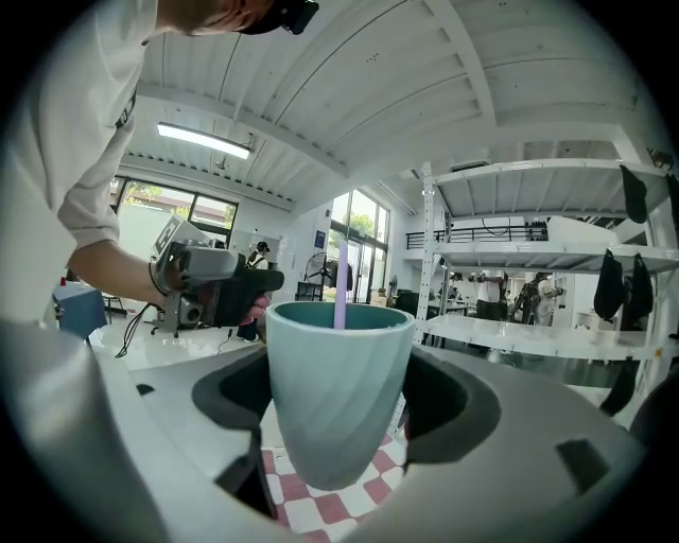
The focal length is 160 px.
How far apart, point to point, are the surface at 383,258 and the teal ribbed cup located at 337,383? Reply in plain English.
In the real scene, the surface at 383,258 and the teal ribbed cup located at 337,383 are separated by 602 cm, point to point.

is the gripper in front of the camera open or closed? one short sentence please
it's open, with its jaws on either side of the cup.

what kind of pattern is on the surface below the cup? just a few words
red and white checks

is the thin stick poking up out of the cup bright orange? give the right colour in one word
purple

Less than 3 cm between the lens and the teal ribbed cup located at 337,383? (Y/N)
N.

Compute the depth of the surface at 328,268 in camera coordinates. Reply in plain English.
The distance from the camera to the surface at 328,268 comes out to 413 cm.

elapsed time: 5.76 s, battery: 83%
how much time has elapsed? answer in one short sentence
5.76 s have elapsed.

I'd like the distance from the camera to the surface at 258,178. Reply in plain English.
The estimated depth of the surface at 258,178 from the camera is 257 cm.

